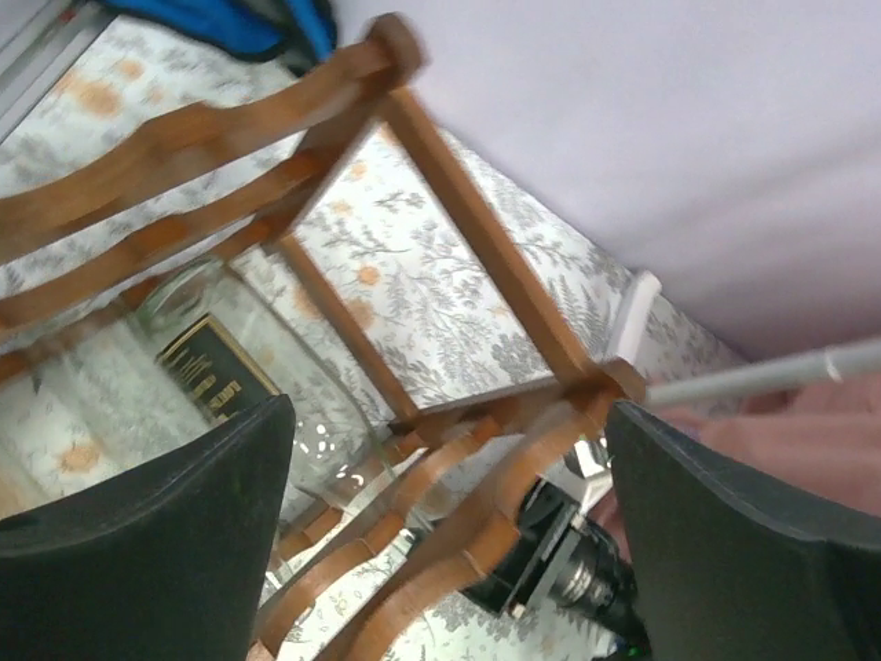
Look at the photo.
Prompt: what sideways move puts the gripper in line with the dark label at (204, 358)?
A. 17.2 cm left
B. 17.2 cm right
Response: A

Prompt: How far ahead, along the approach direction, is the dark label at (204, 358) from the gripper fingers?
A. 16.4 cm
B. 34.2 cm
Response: A

